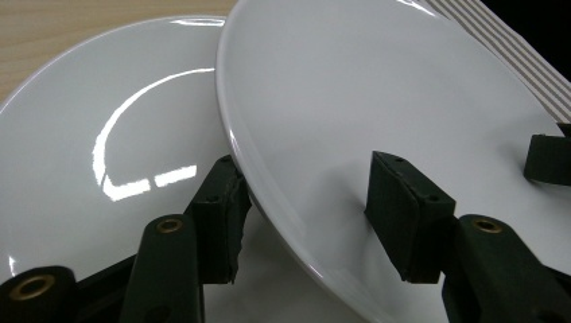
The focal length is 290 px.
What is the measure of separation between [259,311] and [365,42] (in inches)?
5.68

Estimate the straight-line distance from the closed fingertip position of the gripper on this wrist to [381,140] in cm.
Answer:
3.7

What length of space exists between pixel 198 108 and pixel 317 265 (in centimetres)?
10.9

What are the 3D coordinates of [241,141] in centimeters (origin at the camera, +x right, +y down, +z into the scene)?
(-1.3, -0.6, 8.6)

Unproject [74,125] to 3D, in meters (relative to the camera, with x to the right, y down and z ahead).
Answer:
(-0.087, -0.015, 0.120)

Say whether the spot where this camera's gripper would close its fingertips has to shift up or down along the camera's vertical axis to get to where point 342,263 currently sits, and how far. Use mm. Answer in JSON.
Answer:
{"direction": "down", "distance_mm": 22}

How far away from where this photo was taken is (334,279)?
0.076m

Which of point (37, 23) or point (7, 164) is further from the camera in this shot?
point (37, 23)

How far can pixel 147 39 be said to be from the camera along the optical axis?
14.8cm

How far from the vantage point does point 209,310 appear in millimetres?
102

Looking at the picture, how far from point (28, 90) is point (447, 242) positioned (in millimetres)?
150

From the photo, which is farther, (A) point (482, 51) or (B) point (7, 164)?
(A) point (482, 51)

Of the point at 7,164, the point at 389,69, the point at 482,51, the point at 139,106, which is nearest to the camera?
the point at 7,164

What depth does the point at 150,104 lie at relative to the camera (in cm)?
14.2

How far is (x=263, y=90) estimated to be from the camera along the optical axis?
4.07 inches

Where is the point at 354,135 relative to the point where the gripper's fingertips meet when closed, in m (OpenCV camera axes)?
(0.018, -0.018, 0.004)

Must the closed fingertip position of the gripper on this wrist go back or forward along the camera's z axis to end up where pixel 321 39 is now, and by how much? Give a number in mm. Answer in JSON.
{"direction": "forward", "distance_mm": 27}

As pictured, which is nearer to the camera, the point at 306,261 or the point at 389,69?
the point at 306,261

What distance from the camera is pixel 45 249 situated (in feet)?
0.320

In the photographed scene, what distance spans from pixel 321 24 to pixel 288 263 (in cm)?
11.4

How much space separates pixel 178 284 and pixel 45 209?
0.084m

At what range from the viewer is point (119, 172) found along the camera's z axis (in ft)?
0.404

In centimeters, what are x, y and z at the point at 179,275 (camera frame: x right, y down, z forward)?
(-1.9, 2.1, 5.3)

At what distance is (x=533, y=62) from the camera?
0.360m

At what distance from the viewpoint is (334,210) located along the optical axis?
9.3 centimetres

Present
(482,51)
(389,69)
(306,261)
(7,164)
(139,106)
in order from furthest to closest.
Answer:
(482,51)
(389,69)
(139,106)
(7,164)
(306,261)

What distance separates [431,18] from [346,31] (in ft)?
0.221
